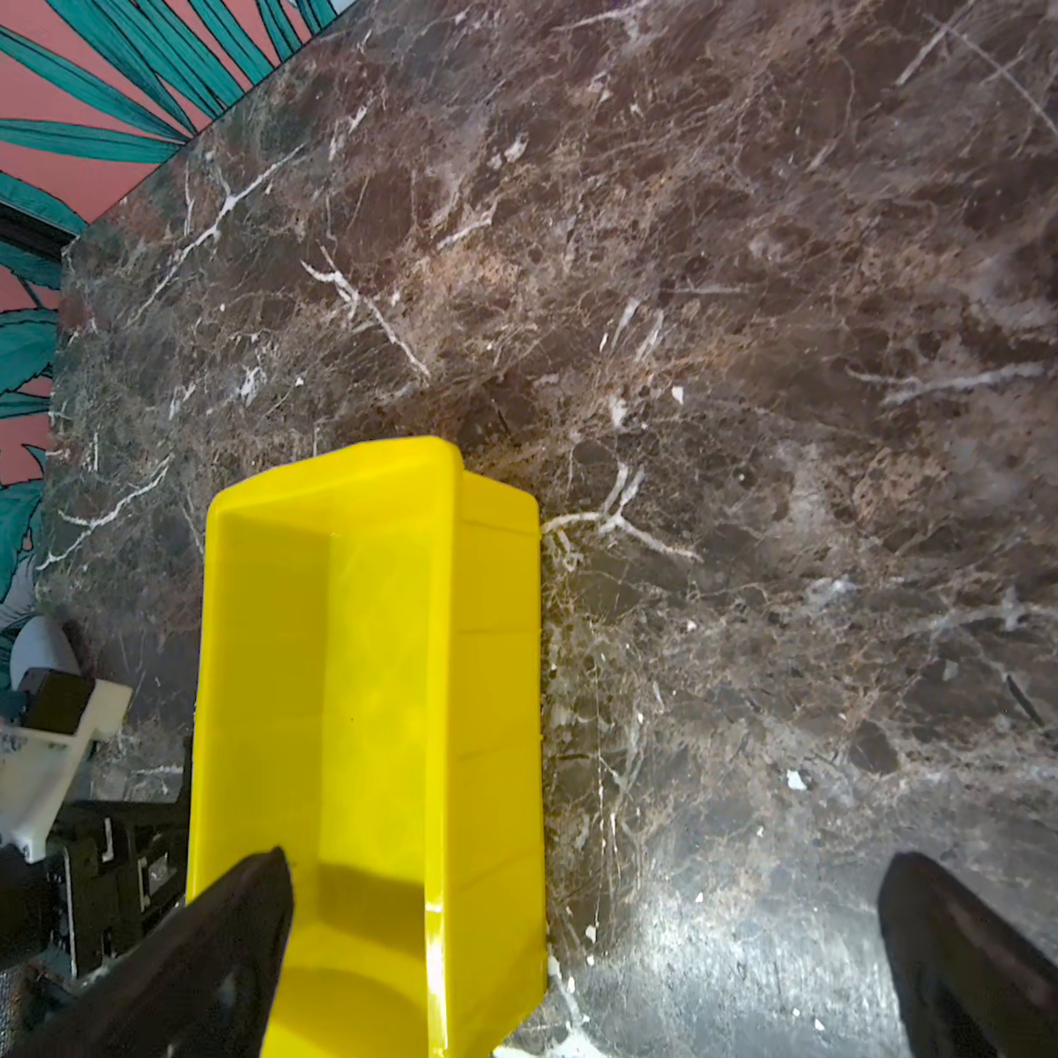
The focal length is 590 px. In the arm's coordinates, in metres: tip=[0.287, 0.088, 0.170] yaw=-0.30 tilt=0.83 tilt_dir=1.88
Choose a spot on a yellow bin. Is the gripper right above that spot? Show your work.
Yellow bin: at (362, 686)
Spot straight below the gripper: (792, 753)
Error right in the image ≈ -0.237 m
Error up in the image ≈ 0.020 m
Image right, in the arm's axes = (cos(yaw), sin(yaw)) = (cos(-0.30), sin(-0.30)) = (0.955, -0.296)
Image up, in the arm's axes = (-sin(yaw), cos(yaw)) = (0.296, 0.955)
Move = error right × image right + error up × image up = -0.237 × (0.955, -0.296) + 0.020 × (0.296, 0.955) = (-0.220, 0.089) m
Goal = tip + move = (0.287, 0.088) + (-0.220, 0.089) = (0.067, 0.177) m
Length of the move = √((-0.220)² + 0.089²) = 0.237 m
Lined up (within 0.02 m)? 0.237 ≥ 0.02, so no
